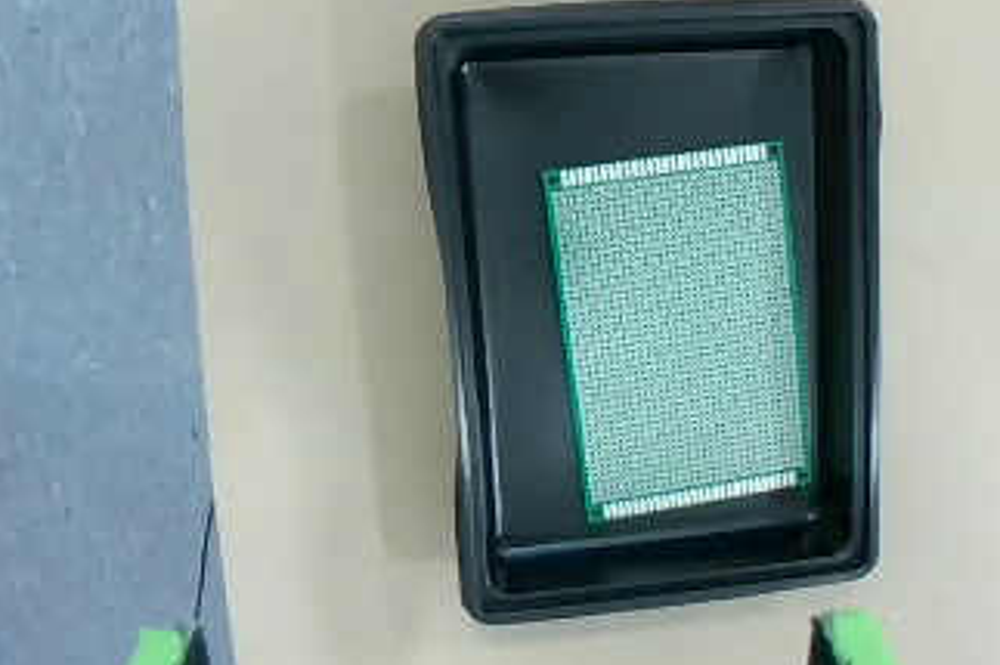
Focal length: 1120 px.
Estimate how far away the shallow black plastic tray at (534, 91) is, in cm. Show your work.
Real size ≈ 18.8 cm
Opposite edges: (643, 4), (678, 600)
Apparent size = √((678 − 643)² + (600 − 4)²) = 597 px
Distance = focal length × real size ÷ apparent size = 1120 × 18.8 ÷ 597 = 35.3 cm
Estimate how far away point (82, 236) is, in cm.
118.6
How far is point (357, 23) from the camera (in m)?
0.337
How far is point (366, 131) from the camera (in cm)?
34.3
